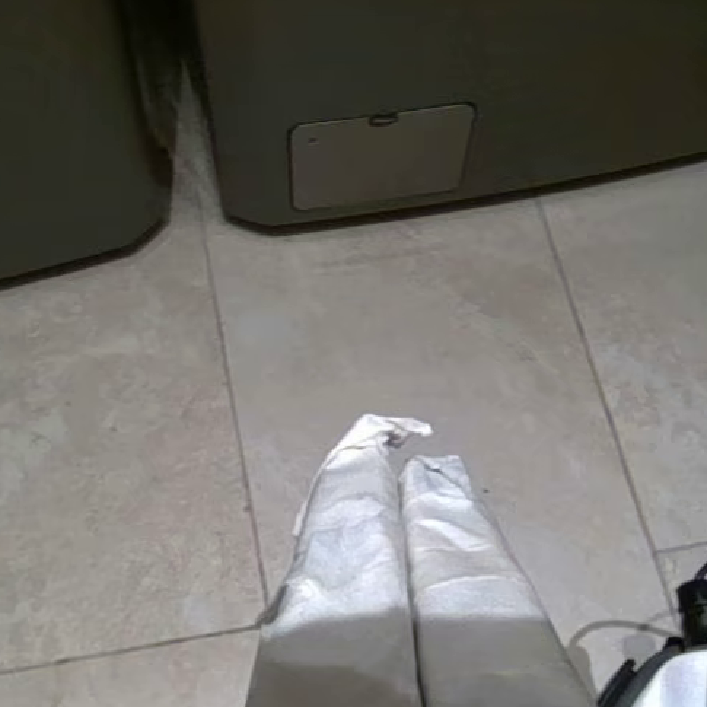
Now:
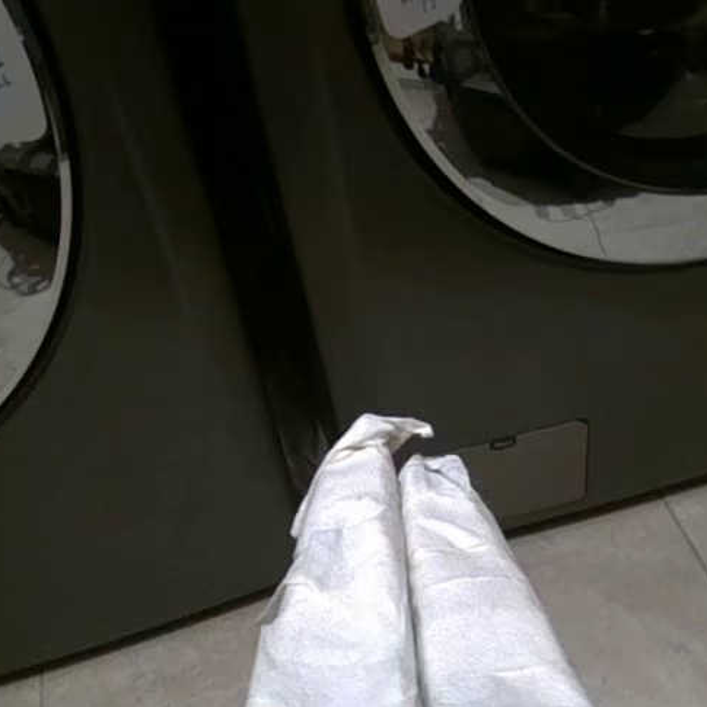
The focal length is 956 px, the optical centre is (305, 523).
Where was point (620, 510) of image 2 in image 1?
[491, 205]
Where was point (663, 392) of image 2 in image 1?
[559, 83]
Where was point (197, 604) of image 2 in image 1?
[38, 260]
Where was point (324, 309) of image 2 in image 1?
out of view
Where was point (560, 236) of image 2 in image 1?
out of view
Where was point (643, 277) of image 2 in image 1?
out of view
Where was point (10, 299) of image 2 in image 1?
out of view
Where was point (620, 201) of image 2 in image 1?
out of view
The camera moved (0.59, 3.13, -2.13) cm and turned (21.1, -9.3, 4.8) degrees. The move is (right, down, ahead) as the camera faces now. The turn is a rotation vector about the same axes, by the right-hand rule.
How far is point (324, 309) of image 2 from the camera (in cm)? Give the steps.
Match in image 1: out of view, so can't triangulate
Estimated depth ~ 78.8 cm
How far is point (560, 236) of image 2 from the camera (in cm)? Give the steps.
Match in image 1: out of view, so can't triangulate
Estimated depth ~ 74.7 cm
